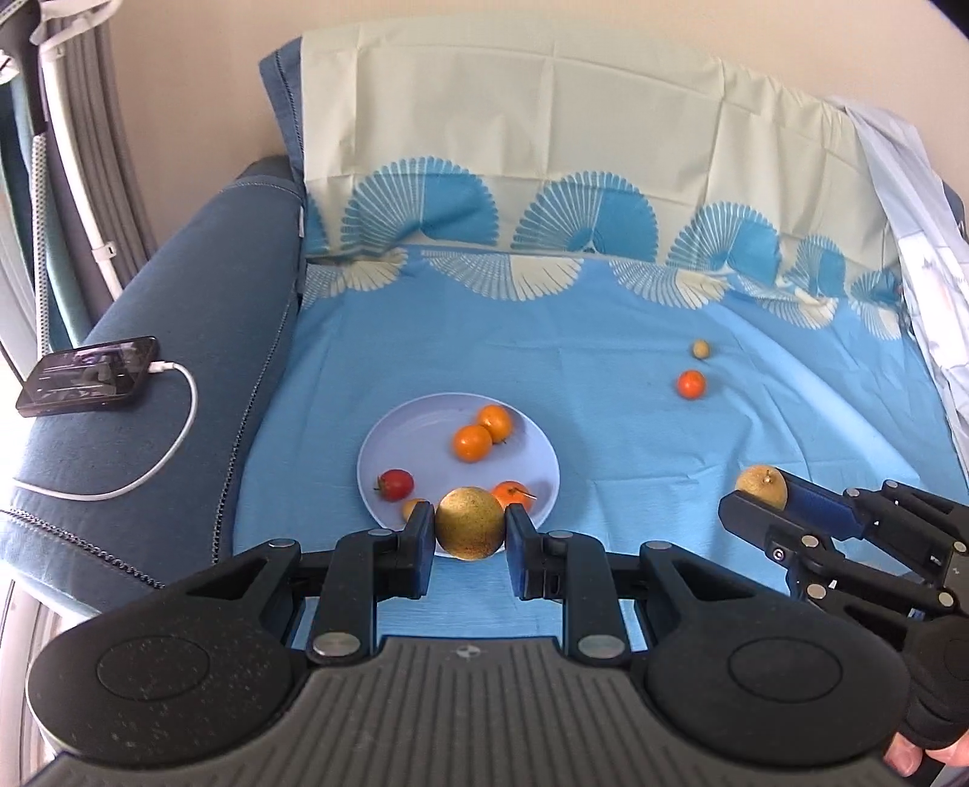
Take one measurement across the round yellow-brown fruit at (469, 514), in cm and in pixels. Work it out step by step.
True size ≈ 2.3 cm
Edge pixels: (469, 487), (469, 559)
Apparent size = 559 − 487 = 72 px
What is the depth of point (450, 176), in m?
0.620
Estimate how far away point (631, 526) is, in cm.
40.4
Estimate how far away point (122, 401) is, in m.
0.267
